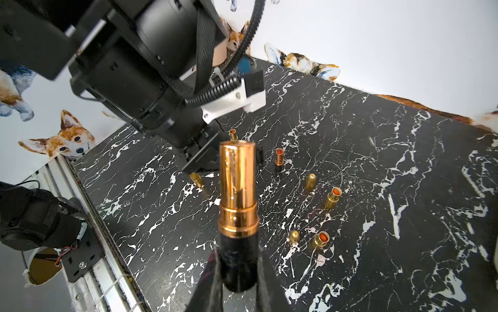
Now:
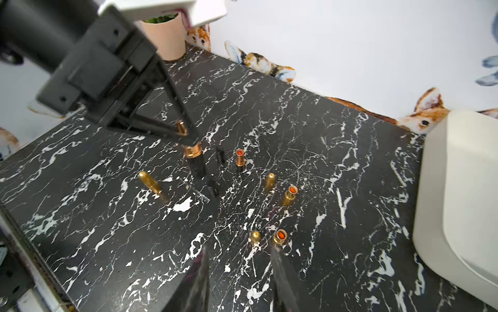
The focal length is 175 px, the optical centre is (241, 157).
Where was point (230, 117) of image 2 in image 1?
[269, 117]
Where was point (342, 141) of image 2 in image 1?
[396, 142]
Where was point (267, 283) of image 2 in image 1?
[306, 286]
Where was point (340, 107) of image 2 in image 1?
[393, 105]
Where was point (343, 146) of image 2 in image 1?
[397, 148]
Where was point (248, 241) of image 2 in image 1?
[286, 241]
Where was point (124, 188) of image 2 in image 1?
[172, 181]
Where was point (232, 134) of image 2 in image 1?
[270, 134]
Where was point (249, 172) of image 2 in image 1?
[288, 172]
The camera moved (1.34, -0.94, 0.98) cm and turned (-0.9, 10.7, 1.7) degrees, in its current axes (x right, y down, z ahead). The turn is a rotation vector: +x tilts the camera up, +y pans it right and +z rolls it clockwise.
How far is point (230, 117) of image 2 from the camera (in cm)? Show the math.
Same point in image 1: (269, 117)
Lens distortion: small
Corrected for the turn = (269, 117) rotated by (0.9, -10.7, -1.7) degrees = (235, 114)
Parallax in x = 235 - 230 = 5 px, too small to triangulate
Estimated depth: about 50.6 cm
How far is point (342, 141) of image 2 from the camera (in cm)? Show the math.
Same point in image 1: (396, 142)
Lens distortion: small
Corrected for the turn = (396, 142) rotated by (0.9, -10.7, -1.7) degrees = (345, 138)
Parallax in x = 345 - 342 = 3 px, too small to triangulate
Estimated depth: about 45.6 cm
